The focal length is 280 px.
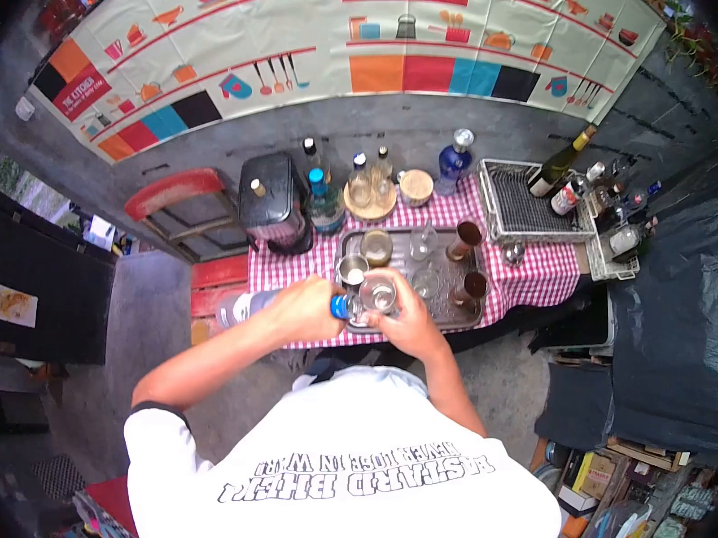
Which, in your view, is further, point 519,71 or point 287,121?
point 287,121

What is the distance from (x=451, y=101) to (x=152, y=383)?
78.4cm

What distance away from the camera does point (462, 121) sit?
59.8 centimetres

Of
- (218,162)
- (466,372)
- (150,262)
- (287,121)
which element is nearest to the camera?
(287,121)

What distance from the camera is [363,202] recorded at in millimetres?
797

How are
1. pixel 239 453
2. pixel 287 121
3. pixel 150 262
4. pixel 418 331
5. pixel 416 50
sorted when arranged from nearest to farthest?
pixel 239 453 → pixel 418 331 → pixel 416 50 → pixel 287 121 → pixel 150 262

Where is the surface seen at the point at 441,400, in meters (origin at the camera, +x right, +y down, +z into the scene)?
(0.123, 0.196, 0.366)

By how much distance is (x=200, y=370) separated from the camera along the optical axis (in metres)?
0.287

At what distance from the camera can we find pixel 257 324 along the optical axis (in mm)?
320

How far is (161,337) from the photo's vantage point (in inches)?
59.91

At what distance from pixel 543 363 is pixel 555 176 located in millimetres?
1131

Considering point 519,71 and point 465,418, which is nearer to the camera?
point 465,418

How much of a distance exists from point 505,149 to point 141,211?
1230 mm

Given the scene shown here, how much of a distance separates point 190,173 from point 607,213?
1.377m

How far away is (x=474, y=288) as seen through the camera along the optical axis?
609 mm

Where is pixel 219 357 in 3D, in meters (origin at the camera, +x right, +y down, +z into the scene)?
(-0.172, 0.108, 0.297)

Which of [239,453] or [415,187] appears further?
[415,187]

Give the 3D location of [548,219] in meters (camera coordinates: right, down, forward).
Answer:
(0.641, -0.168, 0.765)

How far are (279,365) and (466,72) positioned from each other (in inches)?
58.15

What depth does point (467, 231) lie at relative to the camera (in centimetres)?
63.1

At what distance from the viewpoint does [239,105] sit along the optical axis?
0.502 m

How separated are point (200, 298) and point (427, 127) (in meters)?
1.108

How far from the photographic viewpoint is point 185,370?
0.287 m
